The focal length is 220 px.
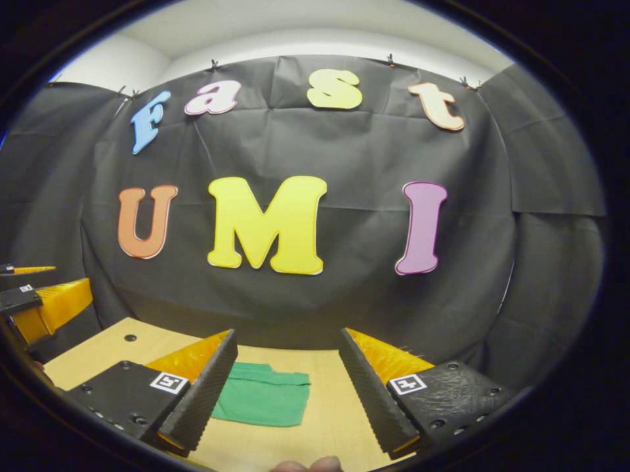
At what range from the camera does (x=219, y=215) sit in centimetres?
43.2

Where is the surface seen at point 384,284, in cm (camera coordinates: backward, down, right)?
(-46.0, 12.6, 16.6)

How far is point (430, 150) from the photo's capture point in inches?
16.04

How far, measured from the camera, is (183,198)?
0.427 metres

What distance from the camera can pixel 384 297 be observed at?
1.535 ft

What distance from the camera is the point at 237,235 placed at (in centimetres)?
43.9

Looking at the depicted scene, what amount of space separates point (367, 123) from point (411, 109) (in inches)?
5.58

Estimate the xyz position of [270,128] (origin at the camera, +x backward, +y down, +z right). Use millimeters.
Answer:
(-403, -272, -91)

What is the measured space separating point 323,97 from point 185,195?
43.2 cm

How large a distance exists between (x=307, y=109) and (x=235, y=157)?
0.209m

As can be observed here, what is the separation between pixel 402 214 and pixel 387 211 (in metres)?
0.037

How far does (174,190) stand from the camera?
42.3cm

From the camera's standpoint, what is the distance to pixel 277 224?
1.425 ft

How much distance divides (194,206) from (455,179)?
2.103 feet

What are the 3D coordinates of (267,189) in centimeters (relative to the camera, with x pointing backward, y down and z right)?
(-42.8, -11.4, -9.9)

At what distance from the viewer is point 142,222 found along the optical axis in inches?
17.00

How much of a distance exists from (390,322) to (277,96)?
0.702m

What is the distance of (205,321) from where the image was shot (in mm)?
471
